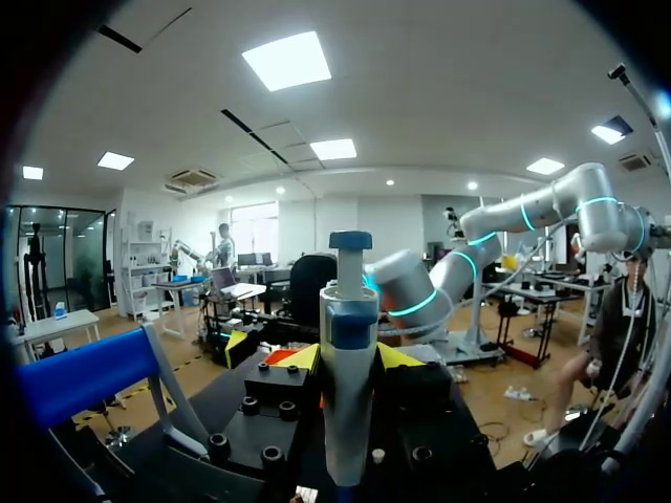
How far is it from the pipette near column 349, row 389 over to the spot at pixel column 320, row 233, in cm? 538.4 centimeters
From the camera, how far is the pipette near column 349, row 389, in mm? 92 millimeters
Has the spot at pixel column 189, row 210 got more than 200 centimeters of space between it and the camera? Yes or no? Yes
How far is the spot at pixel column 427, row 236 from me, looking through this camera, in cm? 516.9 centimeters
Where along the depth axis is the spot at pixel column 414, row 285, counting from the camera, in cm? 36.8 centimeters
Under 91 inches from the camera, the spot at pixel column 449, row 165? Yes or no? No
